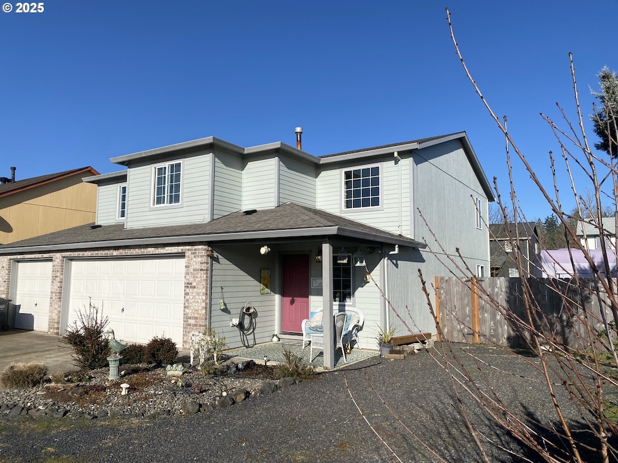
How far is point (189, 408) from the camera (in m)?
5.771
